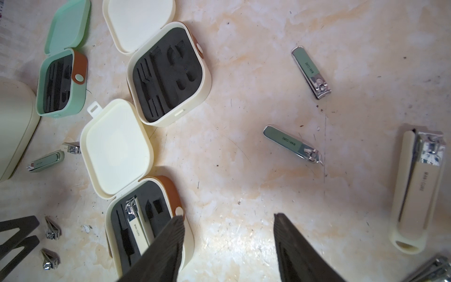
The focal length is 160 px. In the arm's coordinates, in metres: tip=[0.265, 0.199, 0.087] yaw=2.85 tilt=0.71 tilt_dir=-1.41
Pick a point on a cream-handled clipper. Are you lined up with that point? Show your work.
Cream-handled clipper: at (133, 219)
Going straight down, the gripper lands at: (252, 203)
Gap right in the image ≈ -0.148 m
Gap up in the image ≈ -0.026 m
Image right, in the arm's axes = (cos(yaw), sin(yaw)) = (cos(2.85), sin(2.85)) = (-0.958, 0.287)
Image up, in the arm's axes = (-sin(yaw), cos(yaw)) = (-0.287, -0.958)
Move = gap right · image right + gap up · image up = -0.148 · (-0.958, 0.287) + (-0.026) · (-0.287, -0.958) = (0.149, -0.018) m
Goal = tip + move = (0.265, 0.199) + (0.149, -0.018) = (0.414, 0.181) m
Length of the move = √(0.149² + (-0.018)²) = 0.150 m
Lined up (within 0.02 m)? 0.150 ≥ 0.02, so no
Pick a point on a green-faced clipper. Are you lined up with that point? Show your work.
Green-faced clipper: at (311, 73)
Going straight down, the gripper lands at: (252, 203)
Gap right in the image ≈ 0.064 m
Gap up in the image ≈ 0.121 m
Image right, in the arm's axes = (cos(yaw), sin(yaw)) = (cos(2.85), sin(2.85)) = (-0.958, 0.287)
Image up, in the arm's axes = (-sin(yaw), cos(yaw)) = (-0.287, -0.958)
Move = gap right · image right + gap up · image up = 0.064 · (-0.958, 0.287) + 0.121 · (-0.287, -0.958) = (-0.096, -0.098) m
Goal = tip + move = (0.265, 0.199) + (-0.096, -0.098) = (0.169, 0.101) m
Length of the move = √((-0.096)² + (-0.098)²) = 0.137 m
Lined up (within 0.02 m)? 0.137 ≥ 0.02, so no
